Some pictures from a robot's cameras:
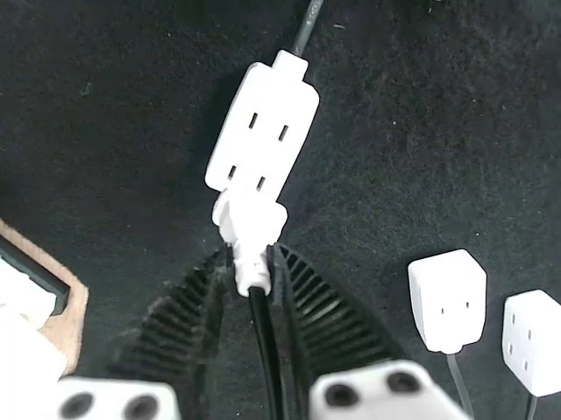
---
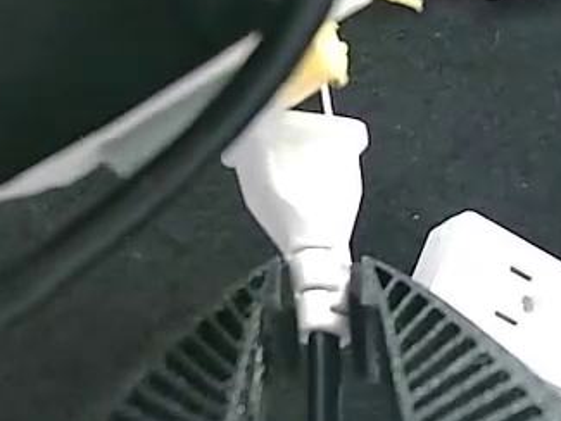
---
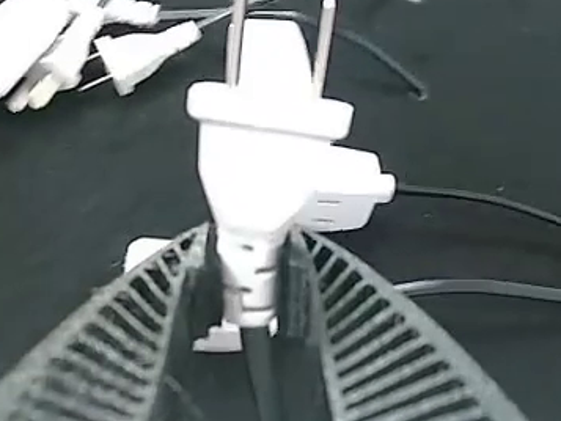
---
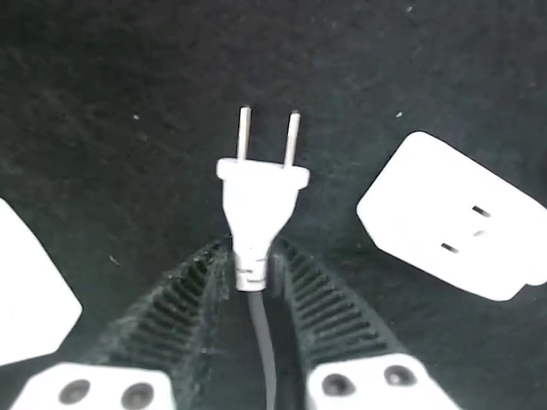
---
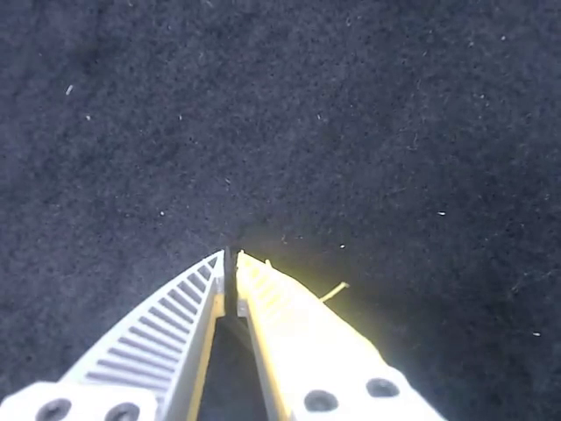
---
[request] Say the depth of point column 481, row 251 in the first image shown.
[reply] 0.198 m
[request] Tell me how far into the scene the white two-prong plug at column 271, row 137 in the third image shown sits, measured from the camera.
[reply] 0.113 m
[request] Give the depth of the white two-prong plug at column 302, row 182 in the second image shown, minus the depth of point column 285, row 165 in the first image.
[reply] -0.026 m
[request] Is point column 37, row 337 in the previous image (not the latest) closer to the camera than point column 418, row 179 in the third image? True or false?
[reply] true
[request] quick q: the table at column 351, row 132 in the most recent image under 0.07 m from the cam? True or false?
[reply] false
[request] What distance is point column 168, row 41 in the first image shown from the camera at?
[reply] 0.147 m
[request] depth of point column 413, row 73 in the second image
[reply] 0.214 m
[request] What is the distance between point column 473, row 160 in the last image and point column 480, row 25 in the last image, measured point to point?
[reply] 0.042 m
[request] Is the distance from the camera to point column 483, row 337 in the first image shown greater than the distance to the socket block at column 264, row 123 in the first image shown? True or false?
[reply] true
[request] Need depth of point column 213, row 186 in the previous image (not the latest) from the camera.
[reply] 0.115 m
